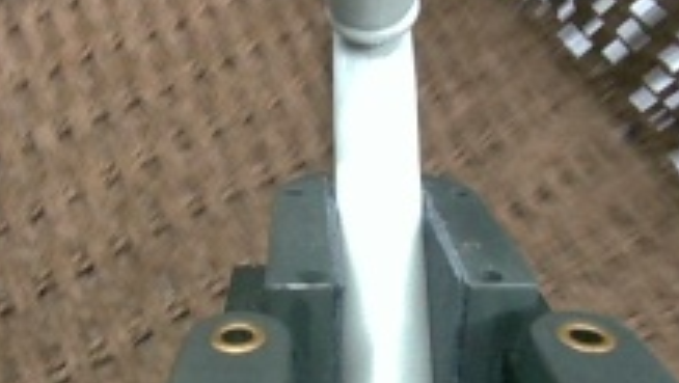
Give me the depth of the spot at pixel [91, 73]. [centimeters]
Answer: Approximately 23.0 cm
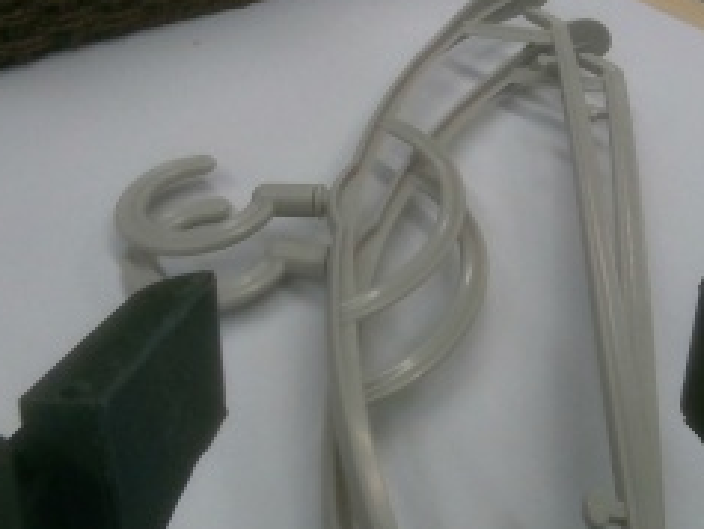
Give me the depth of the spot at pixel [530, 328]. [centimeters]
Answer: Approximately 23.6 cm
